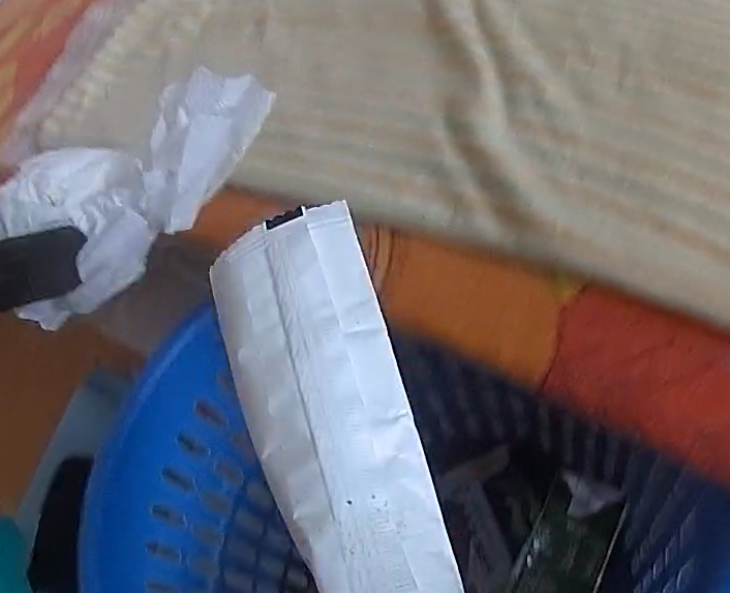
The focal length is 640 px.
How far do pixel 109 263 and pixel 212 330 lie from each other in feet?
0.446

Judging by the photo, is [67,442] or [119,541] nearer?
[119,541]

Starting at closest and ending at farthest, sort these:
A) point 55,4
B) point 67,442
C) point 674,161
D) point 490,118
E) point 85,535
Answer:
point 674,161, point 490,118, point 85,535, point 55,4, point 67,442

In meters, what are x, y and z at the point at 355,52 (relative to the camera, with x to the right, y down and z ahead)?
(-0.005, -0.097, 0.239)

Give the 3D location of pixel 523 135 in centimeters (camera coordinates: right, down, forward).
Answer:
(4.7, -5.1, 18.7)

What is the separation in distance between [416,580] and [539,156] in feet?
0.413

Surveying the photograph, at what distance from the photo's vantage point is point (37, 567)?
1.470ft

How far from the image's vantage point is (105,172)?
0.534 feet

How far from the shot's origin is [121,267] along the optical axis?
0.503 ft

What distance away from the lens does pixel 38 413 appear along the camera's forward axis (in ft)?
2.283

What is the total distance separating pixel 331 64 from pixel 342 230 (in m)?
0.116

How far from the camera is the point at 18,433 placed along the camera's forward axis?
696 millimetres

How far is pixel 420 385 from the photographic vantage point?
36.5 centimetres

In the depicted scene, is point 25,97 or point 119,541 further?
point 25,97

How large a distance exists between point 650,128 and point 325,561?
0.151 meters

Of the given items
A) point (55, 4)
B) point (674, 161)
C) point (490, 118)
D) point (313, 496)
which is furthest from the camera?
point (55, 4)

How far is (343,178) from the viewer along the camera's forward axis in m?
0.205

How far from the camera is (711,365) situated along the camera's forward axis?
0.137 m

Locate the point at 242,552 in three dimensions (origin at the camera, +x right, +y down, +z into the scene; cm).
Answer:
(-6.9, 13.7, 32.3)

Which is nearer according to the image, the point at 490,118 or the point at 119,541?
the point at 490,118

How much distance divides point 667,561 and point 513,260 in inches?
6.33

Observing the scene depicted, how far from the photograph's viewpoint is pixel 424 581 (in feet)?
0.361

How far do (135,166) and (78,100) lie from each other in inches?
7.64
